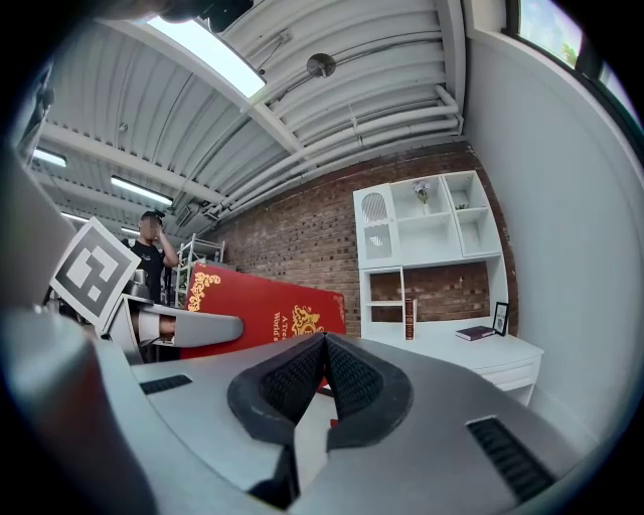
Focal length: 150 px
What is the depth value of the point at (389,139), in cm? 122.1
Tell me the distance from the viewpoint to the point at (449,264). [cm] 96.7
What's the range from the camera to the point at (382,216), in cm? 106.4
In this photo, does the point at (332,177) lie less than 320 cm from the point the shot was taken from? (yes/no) yes
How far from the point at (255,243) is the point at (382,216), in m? 1.936
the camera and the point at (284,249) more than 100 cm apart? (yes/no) yes
